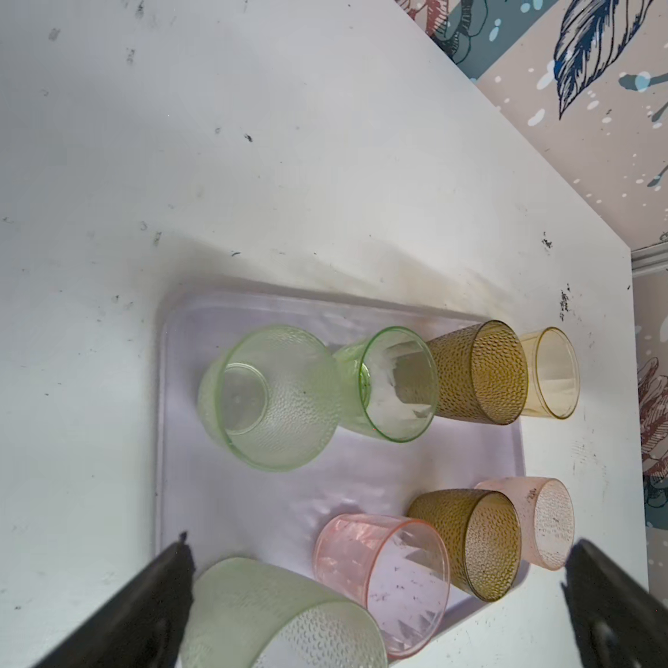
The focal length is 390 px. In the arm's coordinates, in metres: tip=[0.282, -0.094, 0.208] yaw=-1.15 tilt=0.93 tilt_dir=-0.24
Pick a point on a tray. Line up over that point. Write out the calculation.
Tray: at (248, 512)
Going straight down, the gripper lands at: (174, 483)
Gap right in the image ≈ 0.048 m
Gap up in the image ≈ -0.022 m
Image right, in the arm's axes = (cos(yaw), sin(yaw)) = (cos(-1.15), sin(-1.15)) = (0.408, -0.913)
Image up, in the arm's axes = (-sin(yaw), cos(yaw)) = (0.913, 0.408)
Move = gap right · image right + gap up · image up = 0.048 · (0.408, -0.913) + (-0.022) · (0.913, 0.408) = (-0.001, -0.053) m
New position = tip + move = (0.282, -0.094) + (-0.001, -0.053) = (0.281, -0.147) m
Distance to move = √((-0.001)² + (-0.053)²) = 0.053 m
Lined up to begin with (within 0.02 m)? 0.053 ≥ 0.02, so no
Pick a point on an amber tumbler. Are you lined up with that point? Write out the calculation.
Amber tumbler: at (478, 354)
Going straight down, the gripper lands at: (174, 483)
Gap right in the image ≈ 0.179 m
Gap up in the image ≈ 0.081 m
Image right, in the arm's axes = (cos(yaw), sin(yaw)) = (cos(-1.15), sin(-1.15)) = (0.408, -0.913)
Image up, in the arm's axes = (-sin(yaw), cos(yaw)) = (0.913, 0.408)
Move = gap right · image right + gap up · image up = 0.179 · (0.408, -0.913) + 0.081 · (0.913, 0.408) = (0.147, -0.130) m
New position = tip + move = (0.282, -0.094) + (0.147, -0.130) = (0.429, -0.224) m
Distance to move = √(0.147² + (-0.130)²) = 0.196 m
Lined up (within 0.02 m)? 0.196 ≥ 0.02, so no
